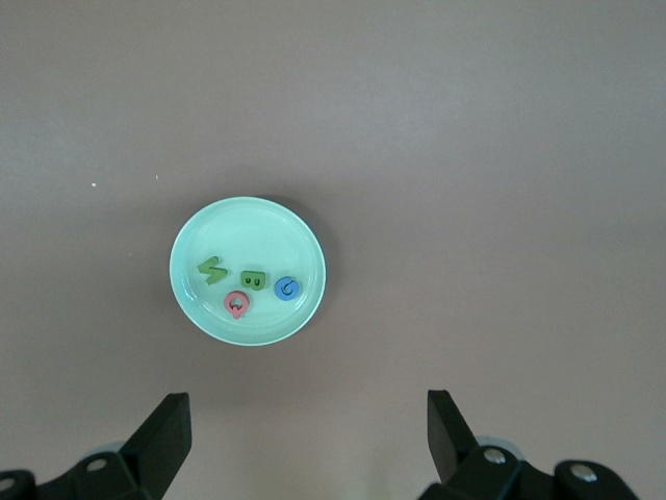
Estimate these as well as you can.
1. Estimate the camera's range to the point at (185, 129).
19.5 inches
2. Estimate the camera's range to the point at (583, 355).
22.7 inches
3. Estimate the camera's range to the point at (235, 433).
23.5 inches
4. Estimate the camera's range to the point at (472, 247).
21.1 inches
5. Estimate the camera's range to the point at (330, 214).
20.6 inches
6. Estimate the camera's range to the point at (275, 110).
19.3 inches
